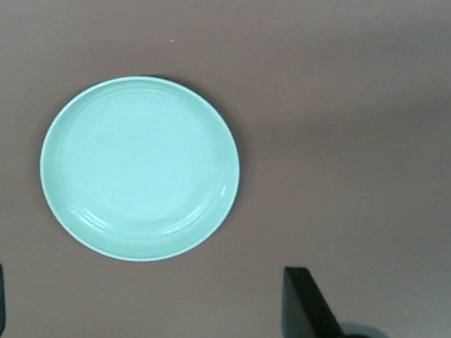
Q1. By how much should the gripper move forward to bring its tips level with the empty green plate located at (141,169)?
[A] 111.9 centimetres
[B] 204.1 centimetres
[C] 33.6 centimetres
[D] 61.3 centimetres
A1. C

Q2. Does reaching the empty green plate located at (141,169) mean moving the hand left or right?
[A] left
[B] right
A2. A

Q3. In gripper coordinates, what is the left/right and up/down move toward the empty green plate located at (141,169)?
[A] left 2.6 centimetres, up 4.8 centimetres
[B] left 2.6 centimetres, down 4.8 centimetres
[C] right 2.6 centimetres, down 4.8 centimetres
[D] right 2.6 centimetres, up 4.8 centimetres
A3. B

